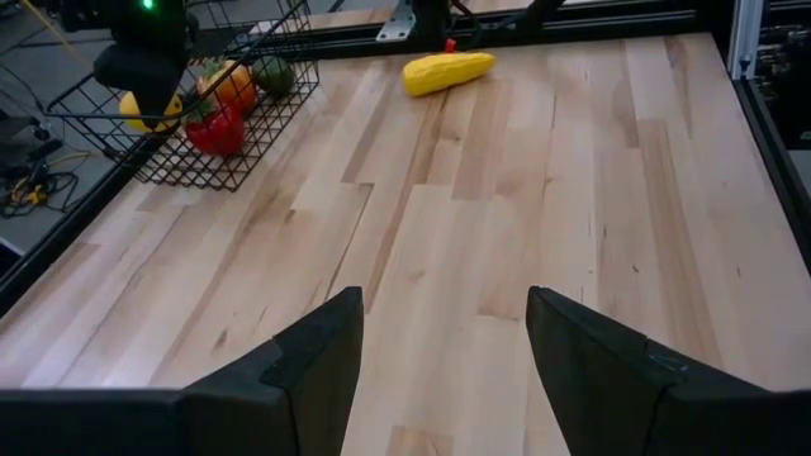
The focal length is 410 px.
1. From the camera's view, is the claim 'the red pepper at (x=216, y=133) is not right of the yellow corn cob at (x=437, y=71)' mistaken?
no
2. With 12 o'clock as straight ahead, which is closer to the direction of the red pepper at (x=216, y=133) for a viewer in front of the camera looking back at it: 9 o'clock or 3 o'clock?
3 o'clock
